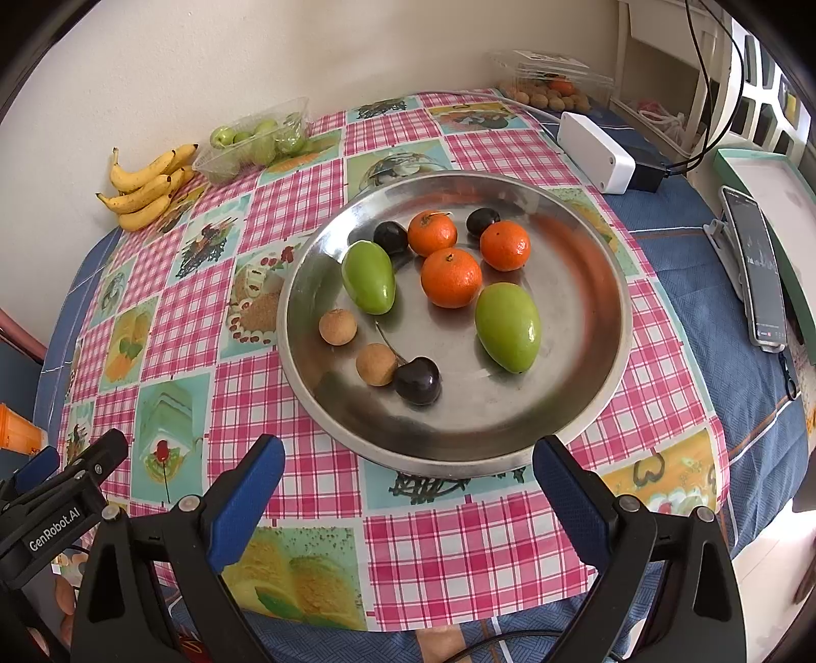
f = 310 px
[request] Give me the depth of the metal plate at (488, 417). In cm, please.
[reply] The camera is 17.4 cm from the metal plate at (488, 417).
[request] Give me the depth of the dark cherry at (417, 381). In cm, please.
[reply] The camera is 17.3 cm from the dark cherry at (417, 381).
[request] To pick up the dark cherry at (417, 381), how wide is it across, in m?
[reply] I'd estimate 0.026 m.
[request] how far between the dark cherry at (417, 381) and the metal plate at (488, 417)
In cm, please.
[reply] Just about 4.7 cm.
